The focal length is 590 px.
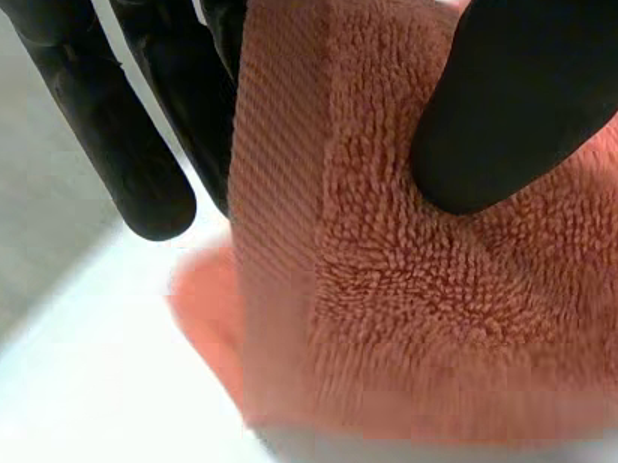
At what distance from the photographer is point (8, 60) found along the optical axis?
53.6 cm

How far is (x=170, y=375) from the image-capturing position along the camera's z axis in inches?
14.37

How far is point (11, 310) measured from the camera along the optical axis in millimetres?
603

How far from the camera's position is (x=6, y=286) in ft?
1.950

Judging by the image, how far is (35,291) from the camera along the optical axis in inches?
23.88

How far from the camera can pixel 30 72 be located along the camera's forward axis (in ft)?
1.793

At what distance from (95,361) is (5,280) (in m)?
0.209

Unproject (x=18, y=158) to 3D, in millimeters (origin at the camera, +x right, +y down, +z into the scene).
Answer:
(-278, -70, 564)

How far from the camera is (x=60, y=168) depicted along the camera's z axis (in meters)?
0.582

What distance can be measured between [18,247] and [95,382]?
231mm

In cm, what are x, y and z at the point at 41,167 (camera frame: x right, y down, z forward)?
(-26.1, -6.3, 57.5)

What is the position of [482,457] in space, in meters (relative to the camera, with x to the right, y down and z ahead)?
(0.060, 0.079, 0.204)

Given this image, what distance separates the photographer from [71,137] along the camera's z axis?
57.9 cm

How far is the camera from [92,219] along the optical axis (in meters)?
0.610
